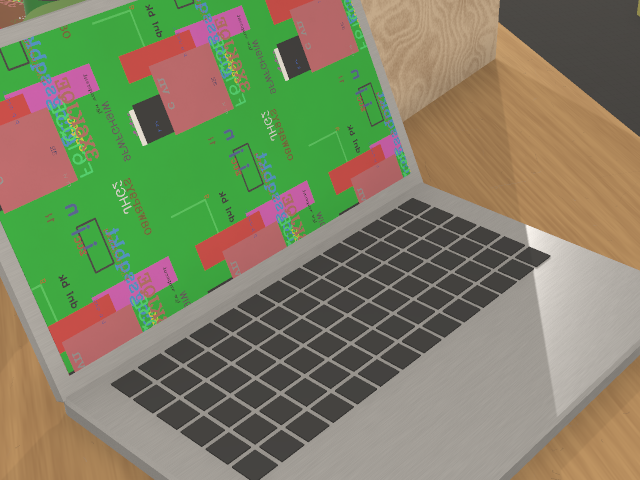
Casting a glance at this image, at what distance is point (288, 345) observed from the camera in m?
0.61

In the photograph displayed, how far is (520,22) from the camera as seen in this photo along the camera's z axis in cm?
274.5

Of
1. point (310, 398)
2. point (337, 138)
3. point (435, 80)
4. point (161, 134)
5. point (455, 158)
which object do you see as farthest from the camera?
point (435, 80)

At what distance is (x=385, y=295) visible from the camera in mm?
649

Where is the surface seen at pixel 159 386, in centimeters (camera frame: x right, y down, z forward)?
(-8.7, 7.9, 58.2)

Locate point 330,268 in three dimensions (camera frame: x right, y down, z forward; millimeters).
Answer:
(7, 18, 675)

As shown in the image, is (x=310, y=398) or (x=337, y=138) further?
(x=337, y=138)

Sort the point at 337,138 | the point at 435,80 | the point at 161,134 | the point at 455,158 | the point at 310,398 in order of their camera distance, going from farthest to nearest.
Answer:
1. the point at 435,80
2. the point at 455,158
3. the point at 337,138
4. the point at 161,134
5. the point at 310,398

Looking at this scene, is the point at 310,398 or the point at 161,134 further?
the point at 161,134

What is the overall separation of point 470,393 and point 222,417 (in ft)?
0.43

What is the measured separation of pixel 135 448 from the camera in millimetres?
543

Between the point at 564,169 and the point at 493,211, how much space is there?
102mm

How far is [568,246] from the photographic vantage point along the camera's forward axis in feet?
2.27

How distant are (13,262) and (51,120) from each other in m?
0.08

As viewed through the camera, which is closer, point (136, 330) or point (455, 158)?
point (136, 330)

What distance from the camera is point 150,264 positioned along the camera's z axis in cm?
61.6

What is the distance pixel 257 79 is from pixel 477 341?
0.698 feet

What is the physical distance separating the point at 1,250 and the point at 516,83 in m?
0.52

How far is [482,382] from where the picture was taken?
58.1 cm

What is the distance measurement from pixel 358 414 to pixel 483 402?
2.62 inches

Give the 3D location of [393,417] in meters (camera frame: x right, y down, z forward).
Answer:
(0.038, 0.092, 0.559)

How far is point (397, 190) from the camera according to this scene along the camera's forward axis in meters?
0.75

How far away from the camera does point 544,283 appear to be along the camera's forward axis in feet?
2.16
